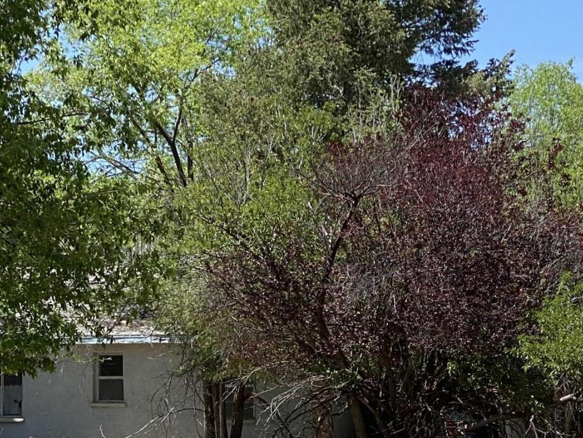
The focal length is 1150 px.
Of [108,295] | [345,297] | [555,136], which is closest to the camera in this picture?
[108,295]

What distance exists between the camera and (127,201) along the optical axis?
938 centimetres

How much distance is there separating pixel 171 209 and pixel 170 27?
18922mm

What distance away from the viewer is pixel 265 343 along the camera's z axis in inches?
516

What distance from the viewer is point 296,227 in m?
12.8

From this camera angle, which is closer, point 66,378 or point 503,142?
point 503,142

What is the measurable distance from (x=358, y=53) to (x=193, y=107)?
3.37 meters

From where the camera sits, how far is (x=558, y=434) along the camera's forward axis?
12.9 metres

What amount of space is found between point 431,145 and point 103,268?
573 cm

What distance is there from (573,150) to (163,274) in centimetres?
1616

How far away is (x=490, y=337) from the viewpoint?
12.3 metres

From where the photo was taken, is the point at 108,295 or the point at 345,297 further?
the point at 345,297

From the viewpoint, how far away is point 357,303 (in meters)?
12.4

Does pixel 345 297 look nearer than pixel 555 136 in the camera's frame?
Yes

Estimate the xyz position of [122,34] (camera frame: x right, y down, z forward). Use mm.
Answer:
(-3459, -3762, 24179)

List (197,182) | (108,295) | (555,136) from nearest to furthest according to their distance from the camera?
(108,295) < (197,182) < (555,136)

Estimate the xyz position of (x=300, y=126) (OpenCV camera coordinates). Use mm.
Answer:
(118, -1148, 14486)

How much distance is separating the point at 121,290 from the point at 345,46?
1354 cm

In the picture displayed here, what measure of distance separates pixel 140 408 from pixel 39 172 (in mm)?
16090

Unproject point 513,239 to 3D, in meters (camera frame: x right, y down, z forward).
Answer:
(2.46, 0.22, 12.67)

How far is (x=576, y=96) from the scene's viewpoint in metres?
30.1

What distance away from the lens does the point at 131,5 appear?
11498 millimetres

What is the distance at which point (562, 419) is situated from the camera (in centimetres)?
2227
